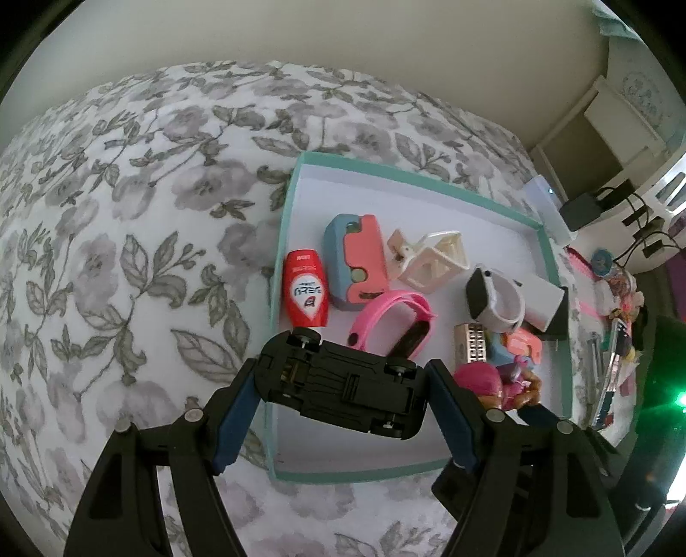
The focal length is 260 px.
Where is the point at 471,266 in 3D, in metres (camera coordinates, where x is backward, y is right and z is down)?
(-0.231, 0.124, -0.027)

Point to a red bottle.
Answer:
(305,289)

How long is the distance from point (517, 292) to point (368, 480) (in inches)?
7.35

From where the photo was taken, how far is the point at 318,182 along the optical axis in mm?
218

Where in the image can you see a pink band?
[388,319]

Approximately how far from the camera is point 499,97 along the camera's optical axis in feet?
1.135

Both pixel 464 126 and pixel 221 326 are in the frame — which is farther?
pixel 464 126

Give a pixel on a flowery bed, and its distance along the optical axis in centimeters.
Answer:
(129, 240), 16.5 centimeters

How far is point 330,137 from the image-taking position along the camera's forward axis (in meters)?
0.242

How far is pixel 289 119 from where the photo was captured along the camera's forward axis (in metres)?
0.238

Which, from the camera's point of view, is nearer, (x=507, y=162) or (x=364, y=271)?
(x=364, y=271)

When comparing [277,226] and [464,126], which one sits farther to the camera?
[464,126]

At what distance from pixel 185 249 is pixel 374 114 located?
27.4cm

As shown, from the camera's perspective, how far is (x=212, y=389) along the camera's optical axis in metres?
0.153

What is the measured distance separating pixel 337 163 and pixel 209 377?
0.632ft

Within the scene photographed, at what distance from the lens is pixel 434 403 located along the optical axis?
102 mm

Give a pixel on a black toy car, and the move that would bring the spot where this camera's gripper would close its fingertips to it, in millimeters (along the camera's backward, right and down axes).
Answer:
[343,386], offset (27, 1, 3)

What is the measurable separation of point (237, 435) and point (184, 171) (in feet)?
0.753

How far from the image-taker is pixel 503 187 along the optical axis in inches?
11.76

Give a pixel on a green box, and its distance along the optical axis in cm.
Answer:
(553, 274), 23.7 cm

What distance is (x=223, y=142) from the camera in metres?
0.213

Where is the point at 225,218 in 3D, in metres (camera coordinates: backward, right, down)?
(-0.192, -0.094, -0.061)
